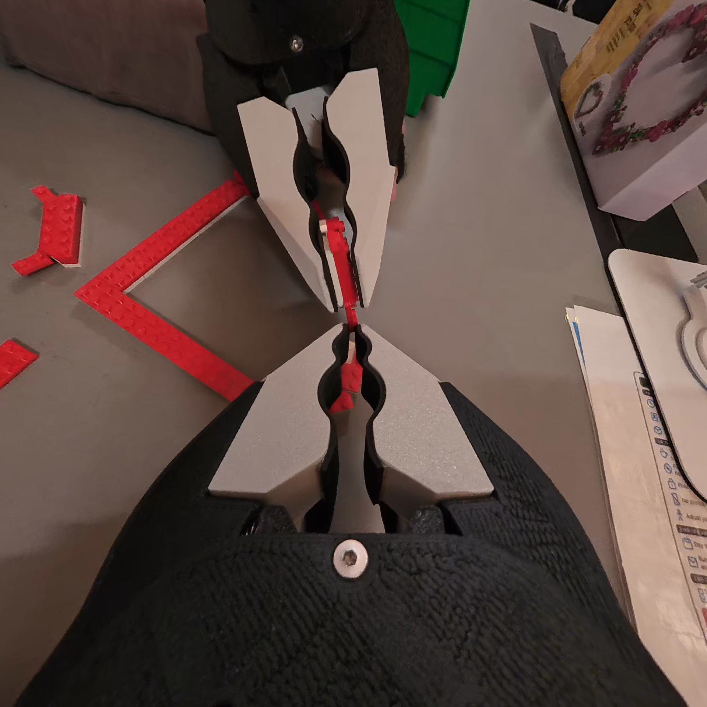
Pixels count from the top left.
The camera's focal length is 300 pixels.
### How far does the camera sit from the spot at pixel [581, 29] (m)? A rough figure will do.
Depth: 0.49 m.

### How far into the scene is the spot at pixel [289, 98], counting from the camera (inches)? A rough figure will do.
I'd estimate 6 in.

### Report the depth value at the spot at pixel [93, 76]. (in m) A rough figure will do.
I'd estimate 0.21 m.

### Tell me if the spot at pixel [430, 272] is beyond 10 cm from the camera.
yes

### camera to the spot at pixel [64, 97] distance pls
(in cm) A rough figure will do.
About 22 cm from the camera.

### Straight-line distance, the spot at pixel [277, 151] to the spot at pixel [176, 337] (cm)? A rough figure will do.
It's about 11 cm.

